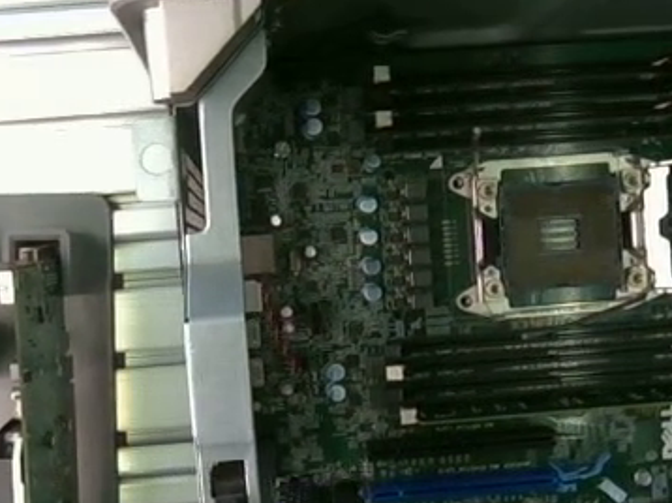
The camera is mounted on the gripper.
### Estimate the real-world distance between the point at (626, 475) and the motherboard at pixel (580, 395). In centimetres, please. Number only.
4.8

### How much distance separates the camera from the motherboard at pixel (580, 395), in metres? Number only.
0.360

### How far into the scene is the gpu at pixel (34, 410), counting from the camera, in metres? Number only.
0.286

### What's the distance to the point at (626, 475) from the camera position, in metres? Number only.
0.365

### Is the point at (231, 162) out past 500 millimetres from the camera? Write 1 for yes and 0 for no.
0

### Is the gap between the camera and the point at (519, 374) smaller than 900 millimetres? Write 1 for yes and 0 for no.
1

